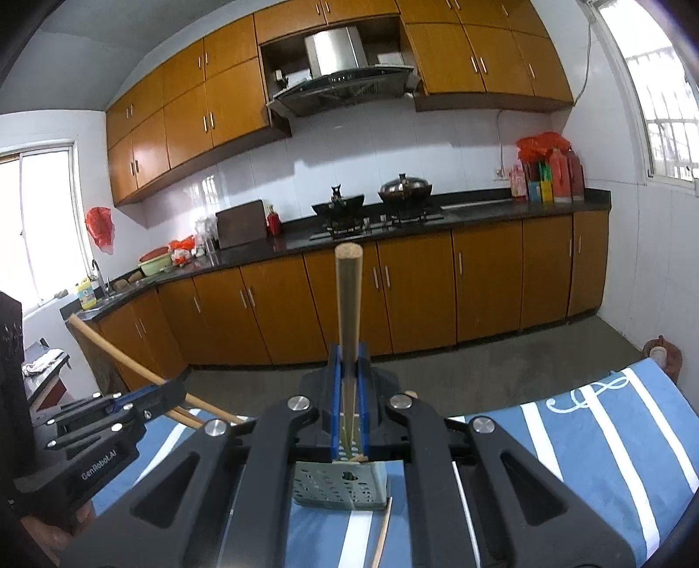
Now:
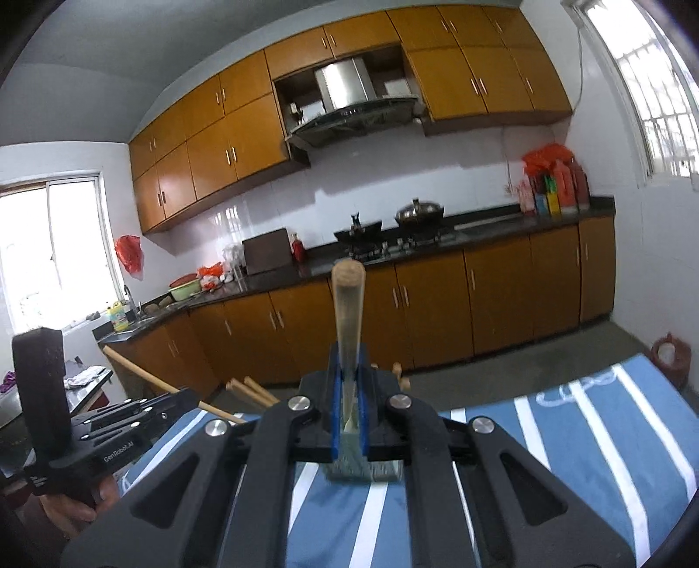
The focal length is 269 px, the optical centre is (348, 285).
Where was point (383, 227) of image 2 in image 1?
[365, 203]
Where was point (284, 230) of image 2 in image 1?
[260, 202]
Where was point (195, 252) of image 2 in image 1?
[168, 224]
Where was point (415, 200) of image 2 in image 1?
[402, 175]
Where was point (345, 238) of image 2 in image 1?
[324, 212]
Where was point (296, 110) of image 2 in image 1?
[281, 77]
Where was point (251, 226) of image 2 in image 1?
[226, 198]
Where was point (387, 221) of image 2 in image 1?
[369, 196]
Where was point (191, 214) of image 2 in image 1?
[165, 184]
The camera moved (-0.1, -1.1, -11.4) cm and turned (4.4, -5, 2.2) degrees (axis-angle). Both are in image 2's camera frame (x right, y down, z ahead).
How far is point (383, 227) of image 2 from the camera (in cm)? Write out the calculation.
In image 1: (365, 203)
Lens distortion: small
Without the rotation = (365, 203) rotated by (-4.4, 5, -2.2) degrees = (385, 223)
Disparity in y = 223 - 227 = -4 px, too small to triangulate
Depth ≈ 190.8 cm
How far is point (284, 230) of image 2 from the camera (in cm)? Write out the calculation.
In image 1: (260, 202)
Lens distortion: small
Without the rotation = (260, 202) rotated by (-4.4, 5, -2.2) degrees = (284, 229)
Disparity in y = 229 - 230 = -1 px, too small to triangulate
Depth ≈ 201.8 cm
